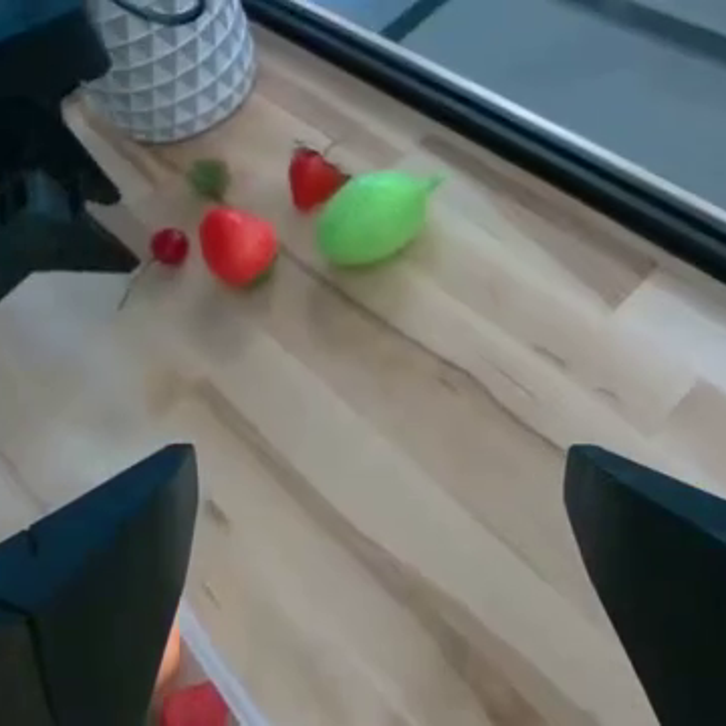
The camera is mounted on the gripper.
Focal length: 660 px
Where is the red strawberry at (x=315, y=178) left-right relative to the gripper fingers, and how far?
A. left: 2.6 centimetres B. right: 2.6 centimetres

A

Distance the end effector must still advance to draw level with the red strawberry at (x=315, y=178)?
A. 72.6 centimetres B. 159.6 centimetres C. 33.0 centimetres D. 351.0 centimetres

C

